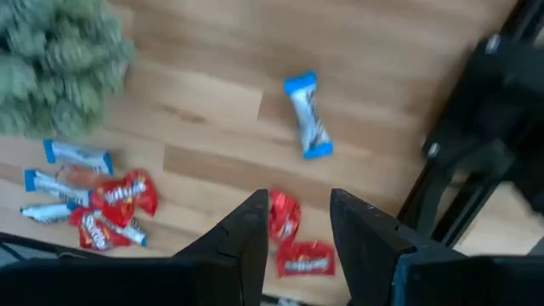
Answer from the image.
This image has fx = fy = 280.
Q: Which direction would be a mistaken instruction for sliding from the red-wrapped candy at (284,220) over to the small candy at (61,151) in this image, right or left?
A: Right
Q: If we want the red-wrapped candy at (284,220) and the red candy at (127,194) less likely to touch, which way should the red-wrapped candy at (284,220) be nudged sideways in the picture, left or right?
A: Right
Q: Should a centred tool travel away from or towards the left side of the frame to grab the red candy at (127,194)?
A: Towards
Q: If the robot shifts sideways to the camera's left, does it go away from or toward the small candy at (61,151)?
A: Toward
